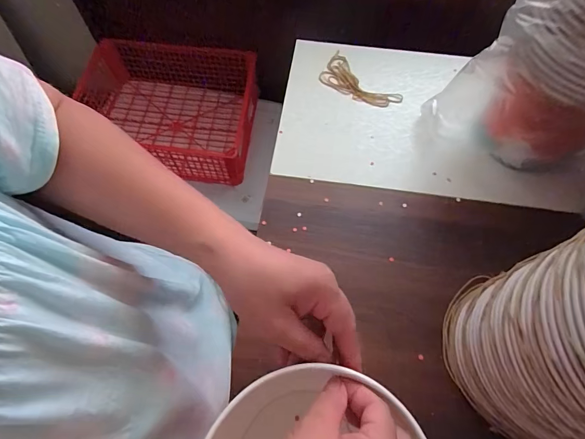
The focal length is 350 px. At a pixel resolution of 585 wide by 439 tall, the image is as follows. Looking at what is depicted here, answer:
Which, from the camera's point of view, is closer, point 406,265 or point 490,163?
point 406,265

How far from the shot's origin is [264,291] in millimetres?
239

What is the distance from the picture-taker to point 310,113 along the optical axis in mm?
549

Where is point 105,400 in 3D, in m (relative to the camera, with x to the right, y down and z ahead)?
(-0.124, 0.121, 0.231)

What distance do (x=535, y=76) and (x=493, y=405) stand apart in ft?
1.139

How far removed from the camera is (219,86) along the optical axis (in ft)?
3.571

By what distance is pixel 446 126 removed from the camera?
1.669ft

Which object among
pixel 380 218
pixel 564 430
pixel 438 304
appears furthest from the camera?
pixel 380 218

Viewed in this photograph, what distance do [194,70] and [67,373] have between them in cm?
103.1

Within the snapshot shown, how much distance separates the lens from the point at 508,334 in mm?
291

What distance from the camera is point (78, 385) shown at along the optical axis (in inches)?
8.35

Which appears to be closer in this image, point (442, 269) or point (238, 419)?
point (238, 419)

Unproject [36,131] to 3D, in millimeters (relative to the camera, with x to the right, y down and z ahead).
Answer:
(-175, -60, 237)

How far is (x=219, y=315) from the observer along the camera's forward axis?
16.96 inches

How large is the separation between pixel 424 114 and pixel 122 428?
52.8cm

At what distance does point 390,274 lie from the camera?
42.9 centimetres

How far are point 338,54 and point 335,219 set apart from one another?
0.332m

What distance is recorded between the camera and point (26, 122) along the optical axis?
232 millimetres

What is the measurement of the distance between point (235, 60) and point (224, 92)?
12.1 centimetres

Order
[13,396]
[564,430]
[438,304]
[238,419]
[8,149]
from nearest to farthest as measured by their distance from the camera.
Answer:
1. [13,396]
2. [8,149]
3. [564,430]
4. [238,419]
5. [438,304]

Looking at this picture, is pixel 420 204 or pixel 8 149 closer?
pixel 8 149

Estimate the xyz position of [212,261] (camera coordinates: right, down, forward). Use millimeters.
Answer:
(-57, 30, 251)

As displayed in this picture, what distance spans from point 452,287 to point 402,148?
21.4 cm
